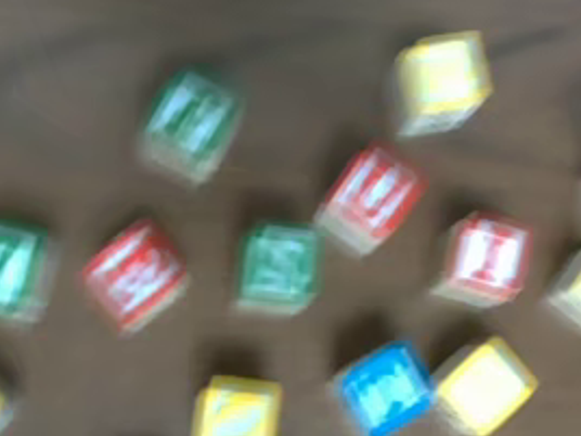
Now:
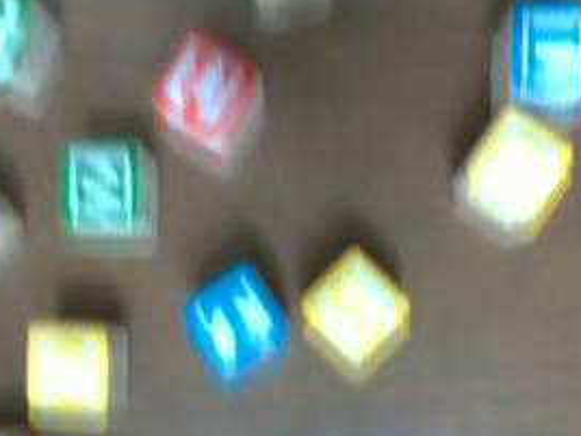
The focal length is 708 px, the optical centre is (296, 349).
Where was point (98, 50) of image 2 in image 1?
[268, 151]
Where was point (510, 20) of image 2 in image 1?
out of view
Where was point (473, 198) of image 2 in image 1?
[575, 305]
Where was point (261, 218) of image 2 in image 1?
[394, 304]
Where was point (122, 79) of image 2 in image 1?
[286, 177]
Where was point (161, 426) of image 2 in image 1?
out of view
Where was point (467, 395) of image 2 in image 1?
out of view
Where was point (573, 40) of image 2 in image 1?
out of view
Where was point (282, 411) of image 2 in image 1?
out of view
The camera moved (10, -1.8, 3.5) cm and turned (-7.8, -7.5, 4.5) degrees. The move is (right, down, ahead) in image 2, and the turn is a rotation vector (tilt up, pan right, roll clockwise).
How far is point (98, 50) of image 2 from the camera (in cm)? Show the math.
Match in image 1: (268, 151)
Lens distortion: small
Without the rotation = (268, 151) rotated by (7.8, 7.5, -4.5) degrees = (342, 41)
Disparity in x = 342 - 98 = 244 px
Pixels from centre = 342 - 296 = 46 px
Depth = (focal length * move right - pixels from centre * move ahead) / disparity = (708 * 10 - 46 * 3.5) / 244 = (7080 - 161) / 244 = 6919 / 244 = 28.4 cm
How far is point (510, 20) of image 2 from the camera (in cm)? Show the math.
Match in image 1: out of view, so can't triangulate
Estimated depth ≈ 25.2 cm
